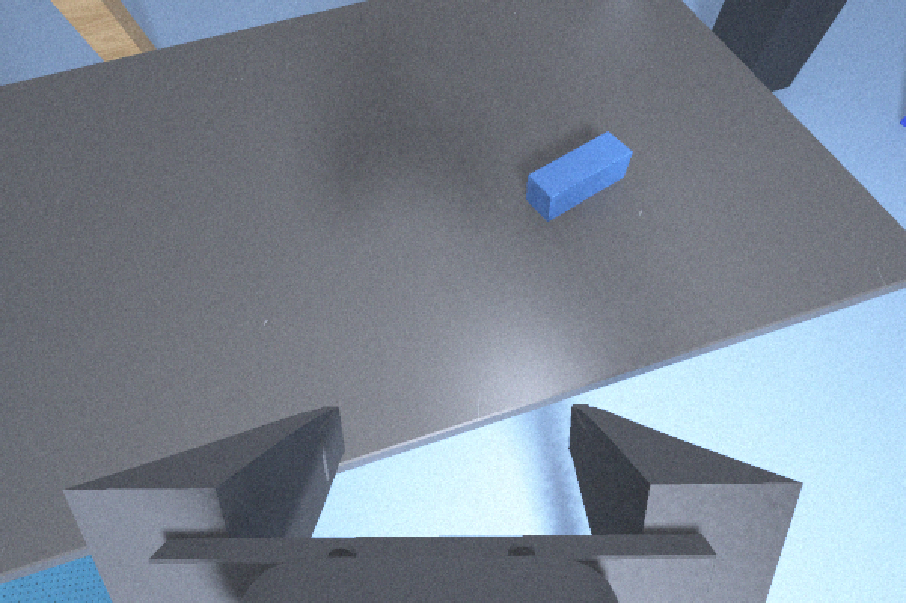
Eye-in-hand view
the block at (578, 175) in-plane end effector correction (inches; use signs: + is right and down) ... (4.1, -4.4)
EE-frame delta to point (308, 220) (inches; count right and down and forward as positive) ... (-7.0, -2.7, 12.4)
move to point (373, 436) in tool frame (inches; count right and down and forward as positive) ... (-3.2, 3.9, 6.1)
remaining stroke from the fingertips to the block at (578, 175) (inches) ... 11.4
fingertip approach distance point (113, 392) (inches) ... 7.6
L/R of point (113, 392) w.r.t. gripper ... left
